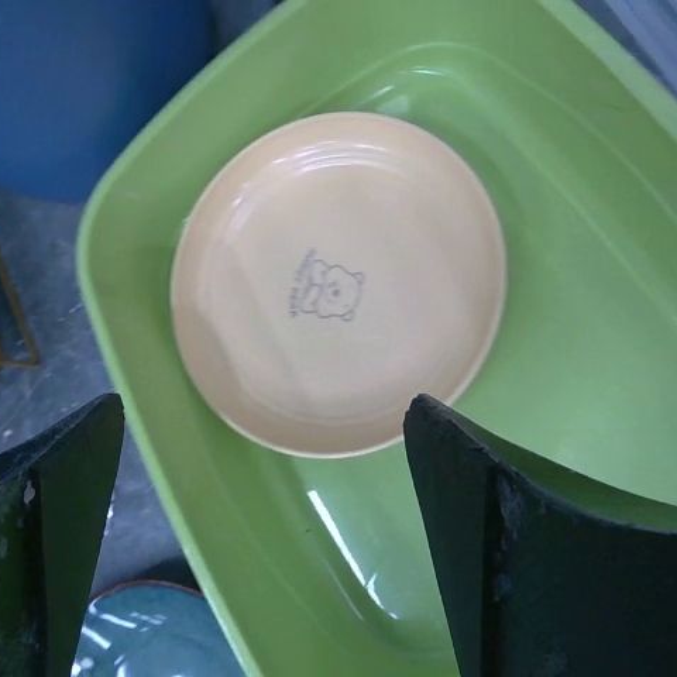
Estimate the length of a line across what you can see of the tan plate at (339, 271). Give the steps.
Physical size ~ 19.7 cm
Edge pixels: (196, 384), (479, 181)
Size in the image = sqrt((479 - 196)**2 + (384 - 181)**2) = 348 px
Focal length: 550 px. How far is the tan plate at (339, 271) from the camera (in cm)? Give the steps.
Depth = focal length * physical size / size in the image = 550 * 19.7 / 348 = 31.1 cm
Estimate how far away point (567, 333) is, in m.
0.283
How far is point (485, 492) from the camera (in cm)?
9.6
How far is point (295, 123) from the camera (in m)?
0.328
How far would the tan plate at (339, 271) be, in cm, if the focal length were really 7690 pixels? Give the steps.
Depth = focal length * physical size / size in the image = 7690 * 19.7 / 348 = 435.3 cm
